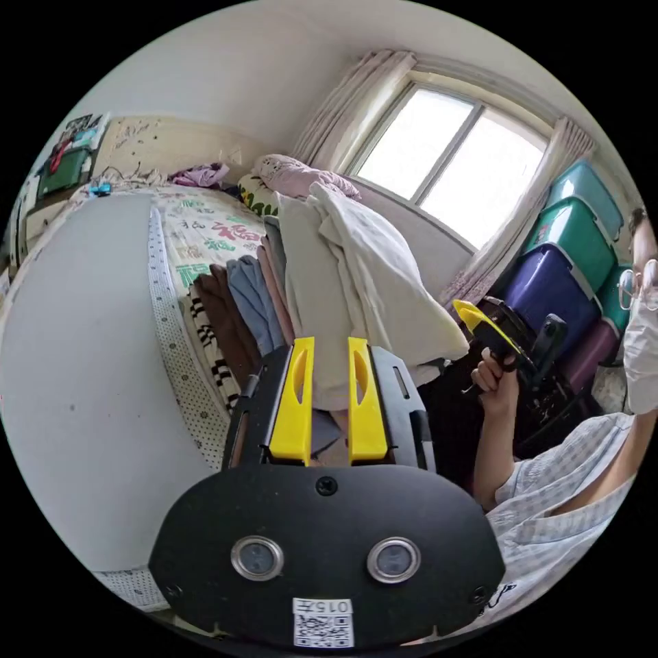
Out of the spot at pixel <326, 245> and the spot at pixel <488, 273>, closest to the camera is the spot at pixel <326, 245>.
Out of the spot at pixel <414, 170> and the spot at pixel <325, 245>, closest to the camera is the spot at pixel <325, 245>.
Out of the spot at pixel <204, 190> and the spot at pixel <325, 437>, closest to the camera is the spot at pixel <325, 437>.
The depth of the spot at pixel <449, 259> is 1.18 m.
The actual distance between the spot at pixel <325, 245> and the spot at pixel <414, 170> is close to 1.86 m.
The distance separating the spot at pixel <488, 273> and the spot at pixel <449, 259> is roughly 0.35 m.
